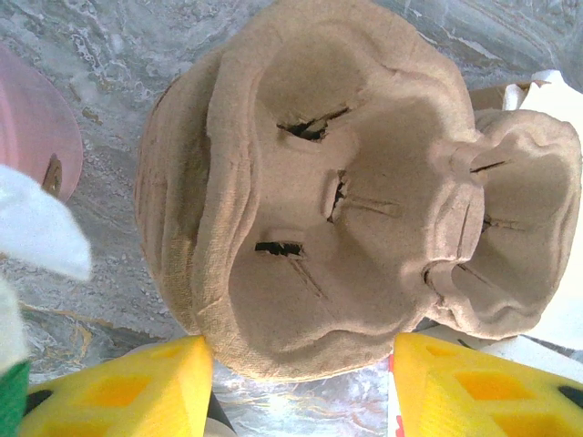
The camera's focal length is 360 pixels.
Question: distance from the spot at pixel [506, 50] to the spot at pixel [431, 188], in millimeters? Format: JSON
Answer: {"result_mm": 288}

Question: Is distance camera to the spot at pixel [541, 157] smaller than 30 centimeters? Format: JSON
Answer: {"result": true}

